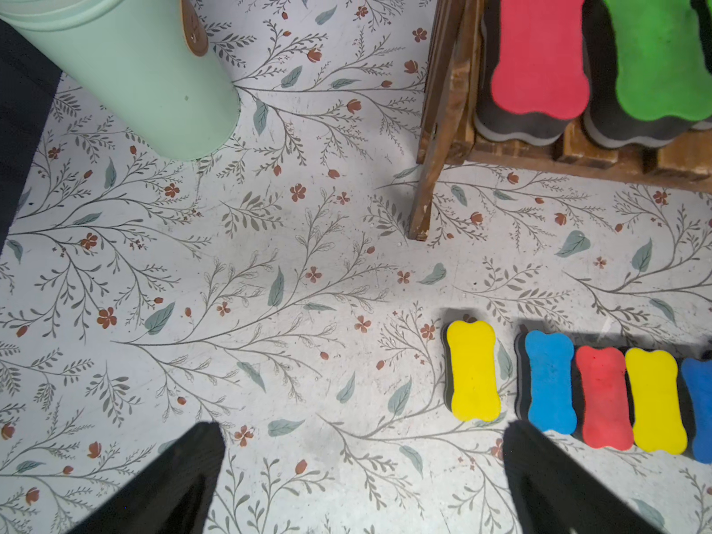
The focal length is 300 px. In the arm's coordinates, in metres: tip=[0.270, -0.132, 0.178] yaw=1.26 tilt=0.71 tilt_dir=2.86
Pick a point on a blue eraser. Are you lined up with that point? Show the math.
Blue eraser: at (549, 349)
Going straight down, the gripper lands at: (362, 378)
Error right in the image ~ 0.149 m
Error up in the image ~ 0.023 m
Image right, in the arm's axes = (cos(yaw), sin(yaw)) = (cos(1.26), sin(1.26)) = (0.306, 0.952)
Image up, in the arm's axes = (-sin(yaw), cos(yaw)) = (-0.952, 0.306)
Move = error right * image right + error up * image up = 0.149 * (0.306, 0.952) + 0.023 * (-0.952, 0.306) = (0.024, 0.149) m
New position = tip + move = (0.270, -0.132) + (0.024, 0.149) = (0.294, 0.017) m
Length of the move = sqrt(0.024**2 + 0.149**2) = 0.151 m
Lined up (within 0.02 m)? 0.151 >= 0.02, so no
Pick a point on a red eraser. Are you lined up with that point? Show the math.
Red eraser: at (540, 82)
Going straight down, the gripper lands at: (362, 378)
Error right in the image ~ 0.070 m
Error up in the image ~ 0.118 m
Image right, in the arm's axes = (cos(yaw), sin(yaw)) = (cos(1.26), sin(1.26)) = (0.306, 0.952)
Image up, in the arm's axes = (-sin(yaw), cos(yaw)) = (-0.952, 0.306)
Move = error right * image right + error up * image up = 0.070 * (0.306, 0.952) + 0.118 * (-0.952, 0.306) = (-0.091, 0.103) m
New position = tip + move = (0.270, -0.132) + (-0.091, 0.103) = (0.179, -0.029) m
Length of the move = sqrt((-0.091)**2 + 0.103**2) = 0.137 m
Lined up (within 0.02 m)? 0.137 >= 0.02, so no
